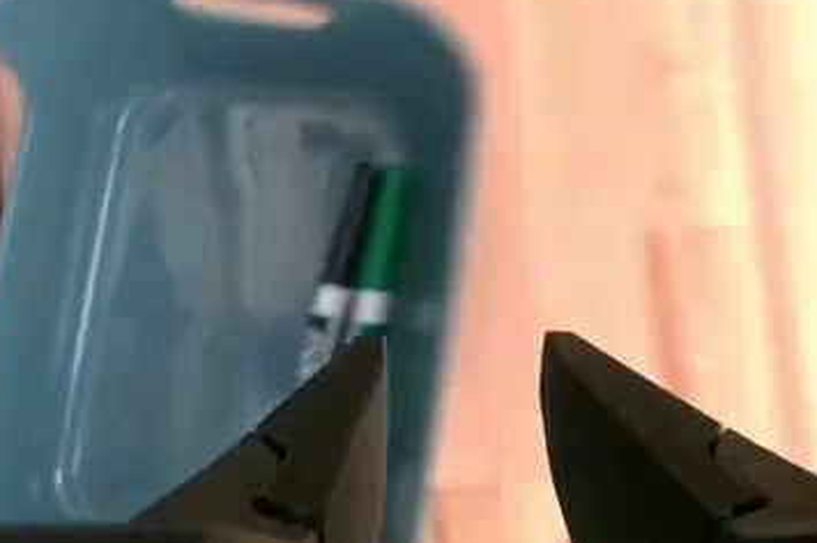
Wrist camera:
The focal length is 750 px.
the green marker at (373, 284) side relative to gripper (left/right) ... left
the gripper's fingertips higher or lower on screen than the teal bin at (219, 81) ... lower
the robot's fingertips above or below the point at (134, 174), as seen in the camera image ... below
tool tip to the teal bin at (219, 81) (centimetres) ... 20.3
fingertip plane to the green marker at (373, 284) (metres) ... 0.153
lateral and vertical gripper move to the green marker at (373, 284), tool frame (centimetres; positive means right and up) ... (-2.1, -5.7)
